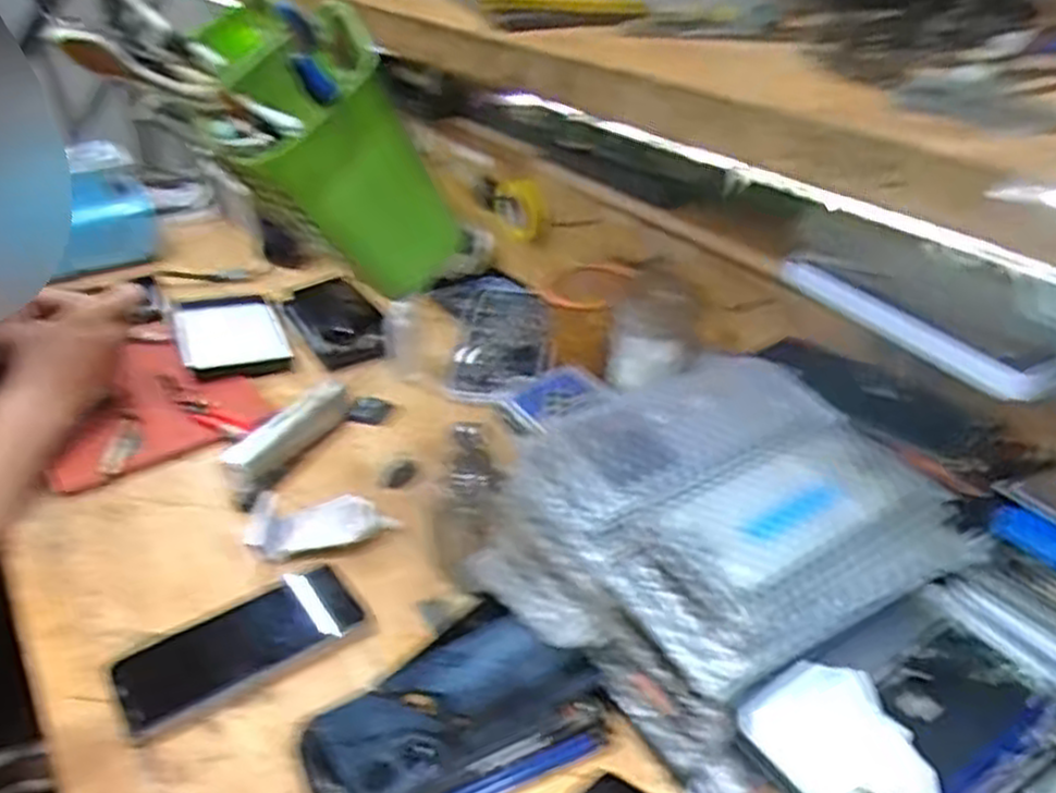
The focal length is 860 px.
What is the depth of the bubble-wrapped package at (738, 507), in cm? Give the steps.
Edges: (532, 627), (865, 433)
Actual span parallel to the image plane ≈ 24.0 cm
Span in pixels = √((865 − 532)² + (627 − 433)²) = 385 px
Distance from the camera = focal length × actual span / span in pixels = 860 × 24.0 / 385 = 53.6 cm
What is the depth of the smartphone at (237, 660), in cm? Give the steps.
Edges: (118, 703), (349, 589)
Actual span parallel to the image plane ≈ 17.3 cm
Span in pixels = √((349 − 118)² + (703 − 589)²) = 258 px
Distance from the camera = focal length × actual span / span in pixels = 860 × 17.3 / 258 = 57.7 cm
